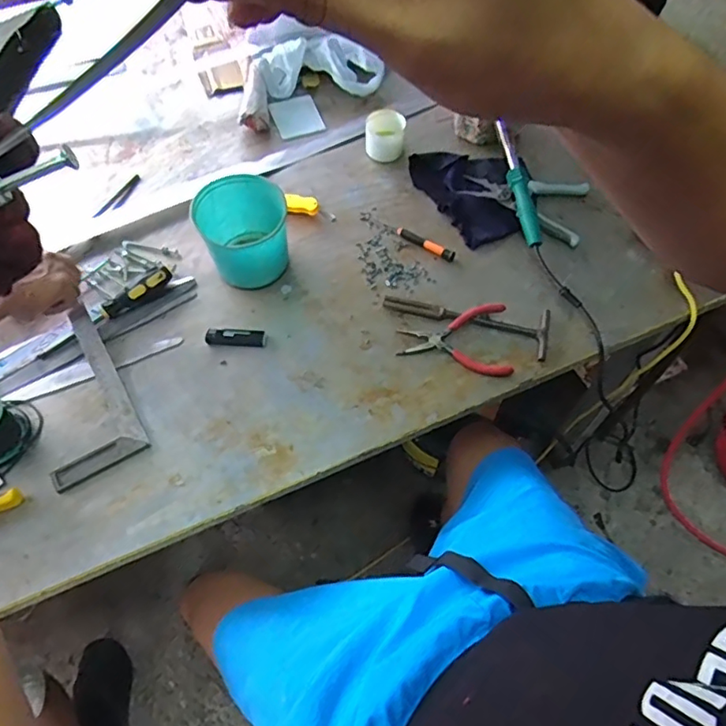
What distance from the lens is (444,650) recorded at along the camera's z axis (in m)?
0.47

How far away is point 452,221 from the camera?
2.835ft

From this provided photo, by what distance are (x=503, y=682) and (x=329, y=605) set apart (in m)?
0.28

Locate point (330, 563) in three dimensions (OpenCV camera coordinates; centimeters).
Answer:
(-7.9, 48.5, 136.9)

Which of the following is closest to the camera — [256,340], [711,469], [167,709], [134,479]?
[134,479]

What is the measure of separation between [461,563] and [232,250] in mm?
477

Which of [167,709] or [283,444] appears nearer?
[283,444]

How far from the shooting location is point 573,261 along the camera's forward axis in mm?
860

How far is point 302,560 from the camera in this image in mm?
1362

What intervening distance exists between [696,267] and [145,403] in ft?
2.03

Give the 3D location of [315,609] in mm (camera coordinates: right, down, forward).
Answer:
(-52, 269, 618)

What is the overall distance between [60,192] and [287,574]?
0.95m

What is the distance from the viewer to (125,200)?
35.43 inches

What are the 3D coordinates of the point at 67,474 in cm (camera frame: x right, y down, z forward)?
(-34.6, 13.1, 66.5)

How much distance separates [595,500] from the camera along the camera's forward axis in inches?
56.26

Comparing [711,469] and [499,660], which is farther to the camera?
[711,469]

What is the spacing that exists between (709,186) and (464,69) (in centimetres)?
15.7

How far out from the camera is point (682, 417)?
157.7 centimetres

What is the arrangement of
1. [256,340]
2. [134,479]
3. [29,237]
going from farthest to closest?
1. [256,340]
2. [134,479]
3. [29,237]

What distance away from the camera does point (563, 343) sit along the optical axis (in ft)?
2.49

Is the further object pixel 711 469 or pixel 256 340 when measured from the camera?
pixel 711 469

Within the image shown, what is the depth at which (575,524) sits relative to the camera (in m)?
0.62

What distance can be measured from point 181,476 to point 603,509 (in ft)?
3.71
